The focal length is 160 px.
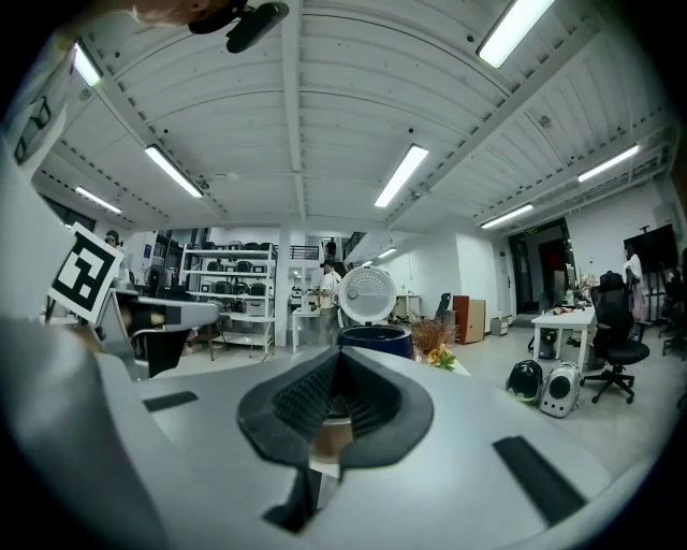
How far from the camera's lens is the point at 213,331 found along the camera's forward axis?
2220 millimetres

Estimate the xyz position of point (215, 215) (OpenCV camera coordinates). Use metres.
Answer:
(-2.817, -1.173, 2.927)

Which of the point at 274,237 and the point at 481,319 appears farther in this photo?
the point at 274,237

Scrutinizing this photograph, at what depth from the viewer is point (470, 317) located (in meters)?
2.68

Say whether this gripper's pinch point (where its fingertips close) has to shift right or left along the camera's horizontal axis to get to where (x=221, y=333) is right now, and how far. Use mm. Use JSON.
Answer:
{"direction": "left", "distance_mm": 2150}

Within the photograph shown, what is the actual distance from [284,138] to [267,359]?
124.37 inches

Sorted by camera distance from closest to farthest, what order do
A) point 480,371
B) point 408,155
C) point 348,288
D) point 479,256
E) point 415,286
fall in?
point 348,288
point 408,155
point 480,371
point 479,256
point 415,286

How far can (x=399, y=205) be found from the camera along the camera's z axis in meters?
3.11

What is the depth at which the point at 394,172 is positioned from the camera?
1.68 m

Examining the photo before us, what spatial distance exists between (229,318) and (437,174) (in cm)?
415.1

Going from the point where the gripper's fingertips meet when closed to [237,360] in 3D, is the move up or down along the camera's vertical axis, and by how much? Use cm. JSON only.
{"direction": "down", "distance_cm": 137.8}

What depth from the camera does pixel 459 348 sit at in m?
2.46

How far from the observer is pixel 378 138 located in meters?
1.59

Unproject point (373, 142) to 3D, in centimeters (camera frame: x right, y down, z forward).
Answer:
(36.4, -153.9, 166.3)

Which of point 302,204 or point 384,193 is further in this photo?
point 302,204

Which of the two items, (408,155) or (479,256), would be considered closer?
(408,155)

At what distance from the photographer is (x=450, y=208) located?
3006 millimetres

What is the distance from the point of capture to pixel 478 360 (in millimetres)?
1871

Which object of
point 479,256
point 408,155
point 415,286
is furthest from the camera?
point 415,286

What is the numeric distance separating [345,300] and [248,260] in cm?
329.9

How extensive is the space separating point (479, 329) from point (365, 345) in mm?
3717

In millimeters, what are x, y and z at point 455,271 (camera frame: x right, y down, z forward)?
(2460, 58, 3124)

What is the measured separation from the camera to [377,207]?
3239 millimetres

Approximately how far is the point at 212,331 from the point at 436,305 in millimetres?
4706

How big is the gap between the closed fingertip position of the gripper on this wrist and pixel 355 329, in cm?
57.8

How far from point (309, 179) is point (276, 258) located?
5.829ft

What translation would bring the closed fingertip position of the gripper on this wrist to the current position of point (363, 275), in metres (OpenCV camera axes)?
(0.102, -0.020, 0.650)
